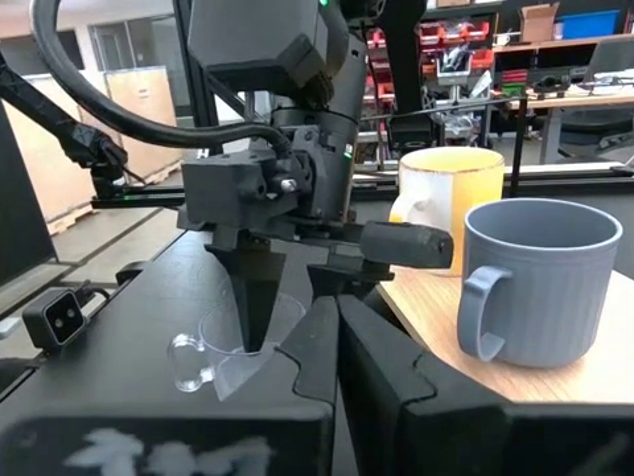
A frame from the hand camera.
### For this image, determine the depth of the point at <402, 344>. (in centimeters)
Looks like 7.6 centimeters.

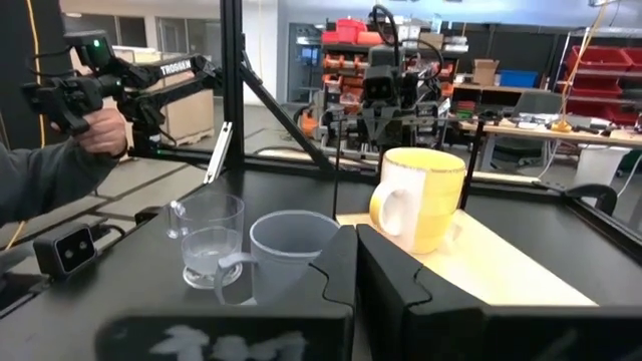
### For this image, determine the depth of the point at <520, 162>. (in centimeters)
Looks like 297.0 centimeters.

